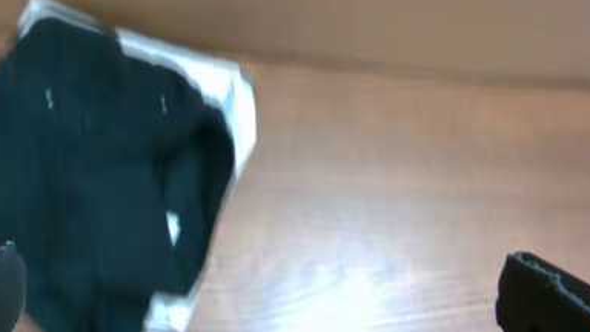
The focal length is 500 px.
**Looking at this frame, how far are the fingertips from the cloth at pixel 89,174? I need it in mm. Roughly is fine.**
That's about 337 mm.

